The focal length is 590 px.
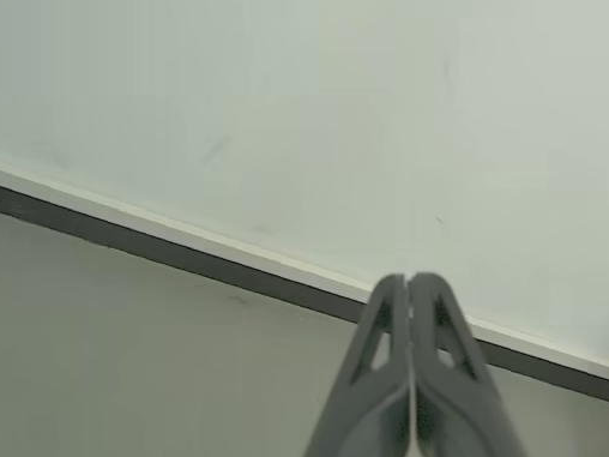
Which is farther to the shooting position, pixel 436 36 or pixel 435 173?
pixel 435 173

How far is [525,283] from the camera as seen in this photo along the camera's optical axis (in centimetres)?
73.3

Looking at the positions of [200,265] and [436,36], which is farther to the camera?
[200,265]

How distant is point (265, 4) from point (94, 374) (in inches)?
16.43

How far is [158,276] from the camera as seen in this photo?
2.544 feet

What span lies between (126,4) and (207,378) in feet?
1.32

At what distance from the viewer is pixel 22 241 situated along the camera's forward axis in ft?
2.47

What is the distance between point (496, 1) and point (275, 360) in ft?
1.55

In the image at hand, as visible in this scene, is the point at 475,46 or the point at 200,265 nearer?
the point at 475,46

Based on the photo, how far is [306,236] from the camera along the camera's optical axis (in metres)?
0.74

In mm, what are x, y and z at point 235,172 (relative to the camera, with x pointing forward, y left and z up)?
(703, 77, 65)

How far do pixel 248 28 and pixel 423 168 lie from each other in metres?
0.24

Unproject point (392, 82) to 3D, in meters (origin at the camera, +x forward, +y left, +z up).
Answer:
(0.615, -0.094, 0.155)

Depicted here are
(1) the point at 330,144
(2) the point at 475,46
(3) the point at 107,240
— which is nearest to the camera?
(2) the point at 475,46

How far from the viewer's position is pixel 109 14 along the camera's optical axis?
24.50 inches

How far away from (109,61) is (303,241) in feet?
0.96

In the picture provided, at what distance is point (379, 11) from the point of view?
1.896ft

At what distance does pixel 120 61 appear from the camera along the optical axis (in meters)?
0.65

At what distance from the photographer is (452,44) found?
584mm

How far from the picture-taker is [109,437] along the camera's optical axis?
587 millimetres

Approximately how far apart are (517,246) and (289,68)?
348 millimetres

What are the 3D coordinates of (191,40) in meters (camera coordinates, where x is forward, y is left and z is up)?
(0.624, 0.112, 0.192)

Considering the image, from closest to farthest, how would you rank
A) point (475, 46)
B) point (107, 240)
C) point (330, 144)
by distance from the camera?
point (475, 46) < point (330, 144) < point (107, 240)
